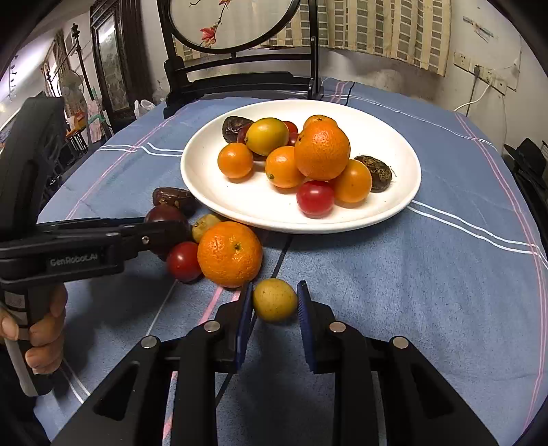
Which of the red tomato at [314, 196] or the orange at [229, 248] would come nearer the other if slid leftward in the camera's view?
The red tomato
Which way would a fan aimed from the red tomato at [314, 196] at the orange at [229, 248] push the air, right or left as seen by the camera?
Left
